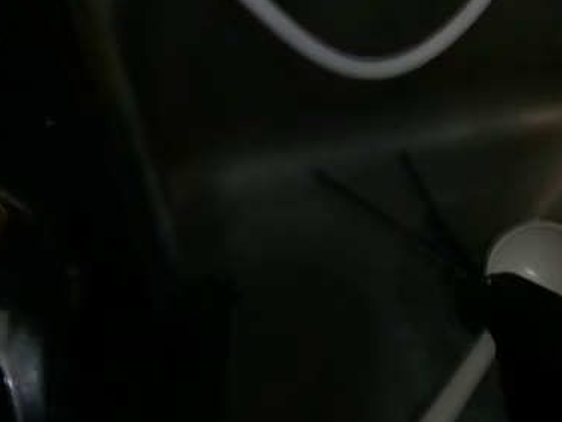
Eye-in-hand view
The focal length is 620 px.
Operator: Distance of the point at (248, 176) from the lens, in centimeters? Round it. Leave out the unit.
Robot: 44
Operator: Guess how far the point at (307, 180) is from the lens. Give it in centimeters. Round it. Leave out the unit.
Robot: 45
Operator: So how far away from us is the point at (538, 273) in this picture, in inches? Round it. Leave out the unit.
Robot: 17
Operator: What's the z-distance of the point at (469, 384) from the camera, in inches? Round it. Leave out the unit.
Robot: 15
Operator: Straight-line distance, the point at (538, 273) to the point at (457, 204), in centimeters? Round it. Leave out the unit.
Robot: 8
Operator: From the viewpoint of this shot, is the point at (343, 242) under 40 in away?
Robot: Yes
